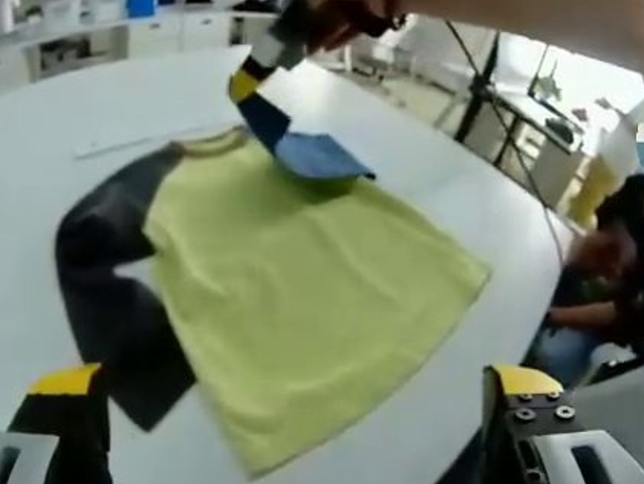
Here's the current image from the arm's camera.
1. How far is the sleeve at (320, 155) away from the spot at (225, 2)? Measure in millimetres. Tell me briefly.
Somewhere around 2974 mm.
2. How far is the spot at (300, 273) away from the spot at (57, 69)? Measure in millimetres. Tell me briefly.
Somewhere around 4270 mm.
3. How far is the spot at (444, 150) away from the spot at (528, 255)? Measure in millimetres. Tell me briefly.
Somewhere around 299 mm.
